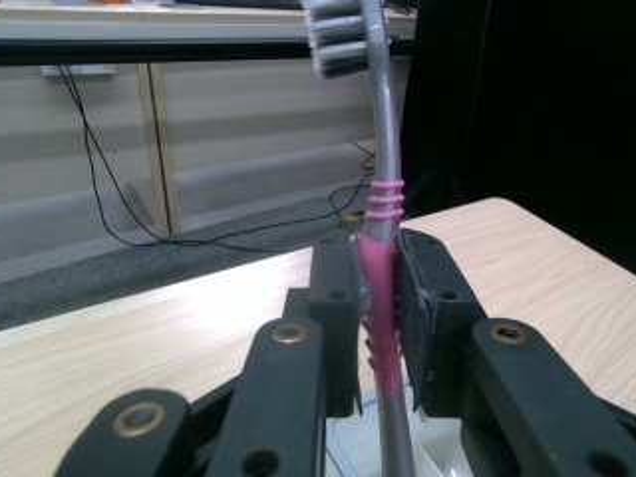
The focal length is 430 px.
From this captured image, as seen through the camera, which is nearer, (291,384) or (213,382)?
(291,384)

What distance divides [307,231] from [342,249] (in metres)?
1.62

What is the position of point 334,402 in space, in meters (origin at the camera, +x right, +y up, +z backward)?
(0.003, -0.031, -0.080)

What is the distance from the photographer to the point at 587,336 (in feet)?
1.38

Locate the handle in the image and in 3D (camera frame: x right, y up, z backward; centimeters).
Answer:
(380,277), at (1.4, -0.9, -9.7)

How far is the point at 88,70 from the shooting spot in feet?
3.83

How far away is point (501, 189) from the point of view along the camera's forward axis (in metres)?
1.39

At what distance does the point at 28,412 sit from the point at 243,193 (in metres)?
1.56

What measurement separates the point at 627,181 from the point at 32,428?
1214 mm

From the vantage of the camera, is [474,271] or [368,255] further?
[474,271]

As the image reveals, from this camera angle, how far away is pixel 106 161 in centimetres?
132.5

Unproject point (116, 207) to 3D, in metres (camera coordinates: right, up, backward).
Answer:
(-0.700, 0.107, -1.522)

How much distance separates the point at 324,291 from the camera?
0.08 metres

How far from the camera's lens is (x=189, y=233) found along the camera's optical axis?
163.5cm

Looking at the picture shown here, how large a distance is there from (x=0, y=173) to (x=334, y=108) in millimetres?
1114

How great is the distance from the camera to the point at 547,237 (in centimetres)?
57.0

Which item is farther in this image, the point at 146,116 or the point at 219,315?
the point at 146,116

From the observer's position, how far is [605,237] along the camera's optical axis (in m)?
1.09
